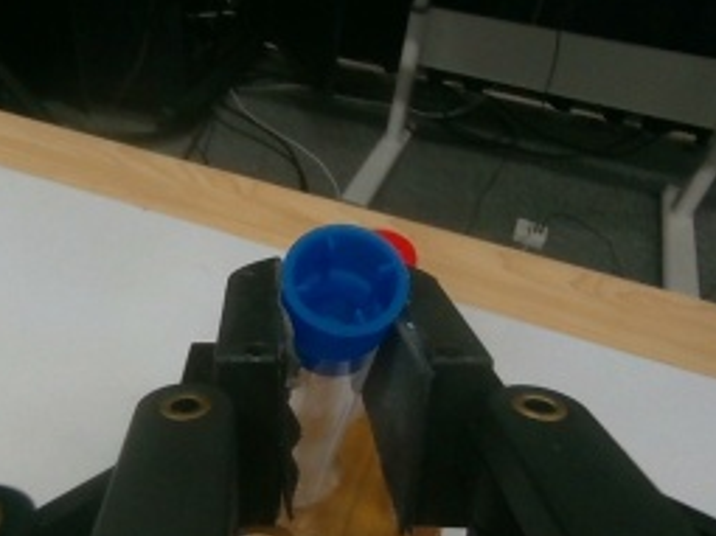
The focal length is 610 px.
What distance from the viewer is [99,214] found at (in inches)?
15.38

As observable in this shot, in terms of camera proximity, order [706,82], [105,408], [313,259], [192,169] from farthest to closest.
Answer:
[706,82]
[192,169]
[105,408]
[313,259]

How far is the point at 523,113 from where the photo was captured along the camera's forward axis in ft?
6.930

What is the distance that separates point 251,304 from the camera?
0.077m

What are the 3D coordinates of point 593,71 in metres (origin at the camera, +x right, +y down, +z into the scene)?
(0.562, -0.477, 1.590)

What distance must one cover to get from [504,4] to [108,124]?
114.3 centimetres

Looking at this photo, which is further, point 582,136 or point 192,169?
point 582,136

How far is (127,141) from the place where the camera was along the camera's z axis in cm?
160.5

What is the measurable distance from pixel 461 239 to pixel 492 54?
1.301 meters

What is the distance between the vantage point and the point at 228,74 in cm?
192.6

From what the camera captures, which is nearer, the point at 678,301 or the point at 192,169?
the point at 678,301

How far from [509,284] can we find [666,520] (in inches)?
15.17

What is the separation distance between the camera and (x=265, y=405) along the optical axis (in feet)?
0.219

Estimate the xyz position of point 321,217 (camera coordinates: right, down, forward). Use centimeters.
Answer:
(-2.9, -3.8, 46.0)

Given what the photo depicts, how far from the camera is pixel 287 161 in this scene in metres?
1.720

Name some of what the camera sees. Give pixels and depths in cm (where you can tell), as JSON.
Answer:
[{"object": "red cap", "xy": [397, 242]}, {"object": "blue cap", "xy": [343, 290], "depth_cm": 7.6}]

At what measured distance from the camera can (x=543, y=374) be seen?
1.128 ft

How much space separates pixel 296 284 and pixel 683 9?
6.472 feet
